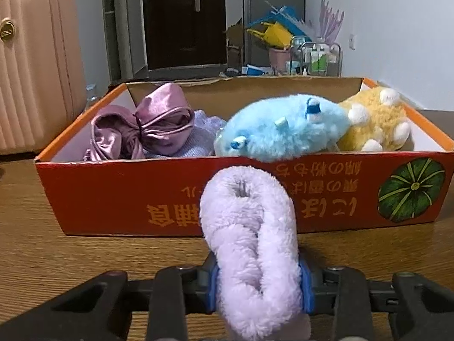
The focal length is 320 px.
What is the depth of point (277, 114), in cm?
18.6
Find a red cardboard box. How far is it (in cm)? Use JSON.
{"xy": [335, 191], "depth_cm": 22.2}
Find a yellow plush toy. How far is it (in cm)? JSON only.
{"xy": [380, 127], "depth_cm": 25.3}
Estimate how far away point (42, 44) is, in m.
0.304
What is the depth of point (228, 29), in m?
4.044
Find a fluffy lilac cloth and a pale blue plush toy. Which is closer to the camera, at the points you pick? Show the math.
Fluffy lilac cloth: at (247, 212), depth: about 14.2 cm
Pale blue plush toy: at (276, 128), depth: about 18.5 cm
Compare the depths: 14.2 < 18.5
Closer to the camera: fluffy lilac cloth
